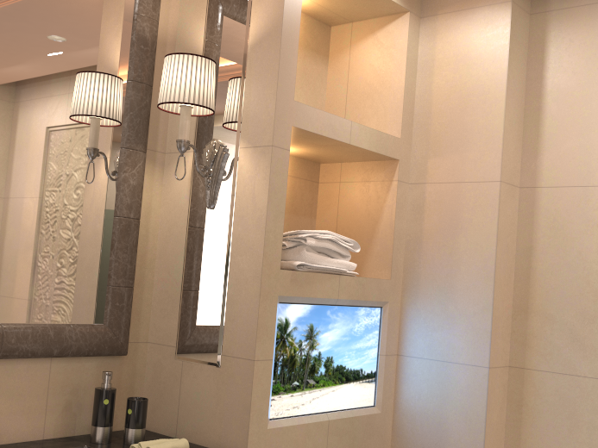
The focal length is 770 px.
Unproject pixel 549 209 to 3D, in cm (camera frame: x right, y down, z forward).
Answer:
(88, -5, 265)

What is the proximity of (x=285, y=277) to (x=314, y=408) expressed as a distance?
47 centimetres

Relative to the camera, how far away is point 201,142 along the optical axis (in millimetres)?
2495

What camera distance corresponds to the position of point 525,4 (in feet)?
9.02

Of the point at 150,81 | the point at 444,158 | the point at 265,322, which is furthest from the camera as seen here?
the point at 444,158

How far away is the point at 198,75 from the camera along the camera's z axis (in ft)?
7.51

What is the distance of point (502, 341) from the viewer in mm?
2647

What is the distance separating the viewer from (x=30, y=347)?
7.23 ft

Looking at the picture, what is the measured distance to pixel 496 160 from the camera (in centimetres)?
264

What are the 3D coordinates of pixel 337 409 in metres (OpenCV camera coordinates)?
(0.13, 0.63, 2.58)

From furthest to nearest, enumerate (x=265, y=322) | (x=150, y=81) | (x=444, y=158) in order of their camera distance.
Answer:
1. (x=444, y=158)
2. (x=150, y=81)
3. (x=265, y=322)

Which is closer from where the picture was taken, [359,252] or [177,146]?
[177,146]

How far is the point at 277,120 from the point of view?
2.31 meters

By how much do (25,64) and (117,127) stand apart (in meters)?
0.35

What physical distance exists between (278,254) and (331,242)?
29 cm

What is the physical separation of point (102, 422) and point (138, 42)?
1.19 m

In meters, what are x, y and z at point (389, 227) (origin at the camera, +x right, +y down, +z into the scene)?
(0.33, 0.01, 2.81)

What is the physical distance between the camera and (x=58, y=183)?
2287 mm

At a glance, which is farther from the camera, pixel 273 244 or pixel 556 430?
pixel 556 430

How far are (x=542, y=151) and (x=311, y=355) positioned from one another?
42.9 inches

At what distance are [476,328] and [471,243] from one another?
30 centimetres

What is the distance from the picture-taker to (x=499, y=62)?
2677 mm

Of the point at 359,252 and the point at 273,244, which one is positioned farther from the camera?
the point at 359,252
